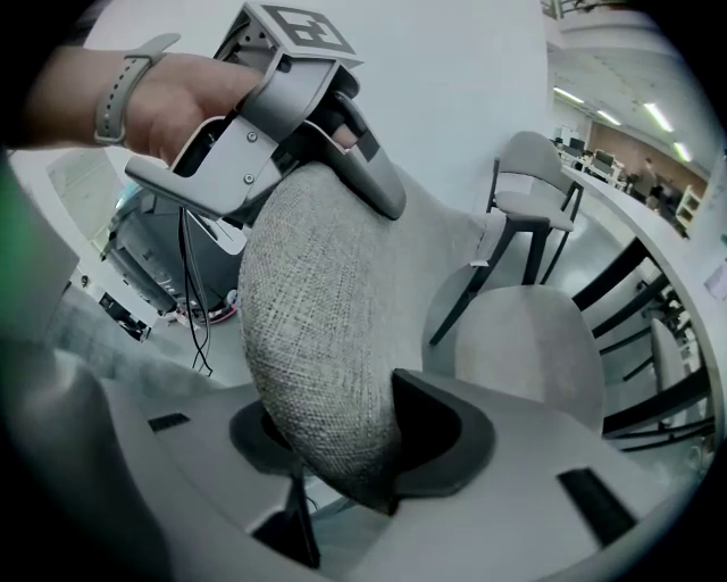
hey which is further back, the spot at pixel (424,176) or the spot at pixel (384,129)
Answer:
the spot at pixel (424,176)
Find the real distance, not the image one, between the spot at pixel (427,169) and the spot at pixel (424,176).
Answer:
52 mm
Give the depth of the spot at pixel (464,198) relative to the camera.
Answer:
1092 mm
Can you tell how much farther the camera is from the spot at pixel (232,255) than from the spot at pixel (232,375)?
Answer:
239 mm
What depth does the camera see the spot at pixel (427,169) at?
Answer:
977 mm
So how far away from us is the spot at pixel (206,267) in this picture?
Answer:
865 mm
